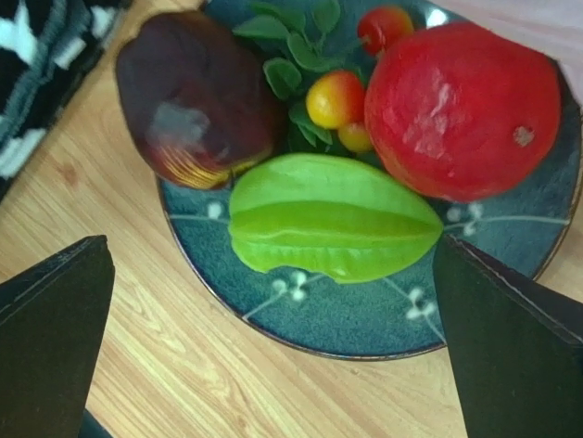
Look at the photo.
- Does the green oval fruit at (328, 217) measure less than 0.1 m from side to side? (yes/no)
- Yes.
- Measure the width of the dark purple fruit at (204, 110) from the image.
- Approx. 0.07 m.
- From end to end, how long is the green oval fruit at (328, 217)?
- Approx. 0.10 m.
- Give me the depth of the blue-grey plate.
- Approx. 0.30 m.
